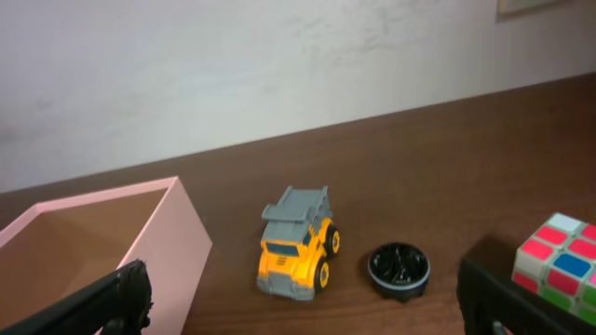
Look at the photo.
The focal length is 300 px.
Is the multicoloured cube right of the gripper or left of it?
Right!
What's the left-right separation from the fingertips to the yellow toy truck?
That's 4 millimetres right.
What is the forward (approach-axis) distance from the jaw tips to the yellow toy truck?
The yellow toy truck is 144 millimetres ahead.
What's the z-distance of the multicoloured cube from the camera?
Somewhere near 202 millimetres.
